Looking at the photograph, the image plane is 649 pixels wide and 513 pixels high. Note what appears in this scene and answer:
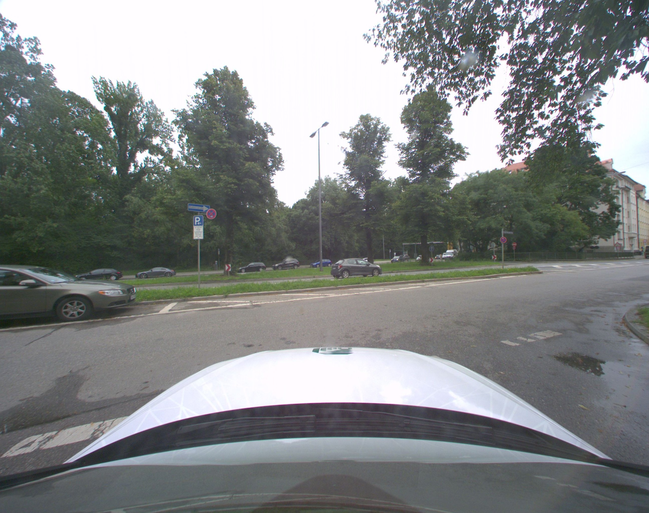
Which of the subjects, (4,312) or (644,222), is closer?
(4,312)

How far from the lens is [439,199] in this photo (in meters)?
24.5

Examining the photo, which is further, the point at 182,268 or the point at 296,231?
the point at 296,231

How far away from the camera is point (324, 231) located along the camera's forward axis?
165 ft

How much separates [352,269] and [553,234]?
4292 cm

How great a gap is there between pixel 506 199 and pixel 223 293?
38.6 meters

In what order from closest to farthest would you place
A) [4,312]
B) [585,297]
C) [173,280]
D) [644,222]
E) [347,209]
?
[4,312], [585,297], [173,280], [347,209], [644,222]

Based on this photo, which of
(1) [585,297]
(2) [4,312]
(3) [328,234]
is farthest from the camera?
(3) [328,234]

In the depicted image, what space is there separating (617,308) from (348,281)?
868 centimetres

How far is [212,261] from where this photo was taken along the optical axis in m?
43.2

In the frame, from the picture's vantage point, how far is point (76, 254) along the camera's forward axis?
33.2 metres

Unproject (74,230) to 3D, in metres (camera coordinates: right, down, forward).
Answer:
(-35.98, -3.40, 34.28)

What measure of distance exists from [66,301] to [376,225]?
23928 millimetres

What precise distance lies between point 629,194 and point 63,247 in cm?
11248

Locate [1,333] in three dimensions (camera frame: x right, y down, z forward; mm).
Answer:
(-7076, 1659, 5242)

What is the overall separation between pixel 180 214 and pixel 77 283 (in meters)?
15.6

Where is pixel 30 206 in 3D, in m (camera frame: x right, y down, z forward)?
(-34.12, -5.47, 27.79)

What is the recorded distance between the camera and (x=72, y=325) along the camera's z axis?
19.4 feet

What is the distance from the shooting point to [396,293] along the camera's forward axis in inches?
371

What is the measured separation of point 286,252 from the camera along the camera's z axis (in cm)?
5399

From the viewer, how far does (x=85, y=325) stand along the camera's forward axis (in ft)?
19.6

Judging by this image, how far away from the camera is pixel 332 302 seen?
8.13 meters

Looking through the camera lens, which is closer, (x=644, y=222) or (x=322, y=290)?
(x=322, y=290)
